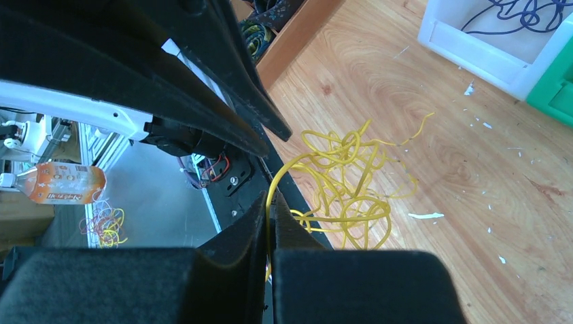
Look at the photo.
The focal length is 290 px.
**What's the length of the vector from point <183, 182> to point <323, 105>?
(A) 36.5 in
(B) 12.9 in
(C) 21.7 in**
(B)

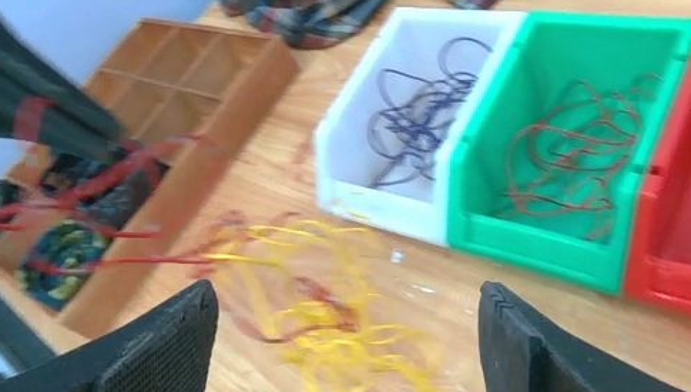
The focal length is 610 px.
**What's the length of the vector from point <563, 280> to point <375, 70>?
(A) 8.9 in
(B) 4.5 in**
(A)

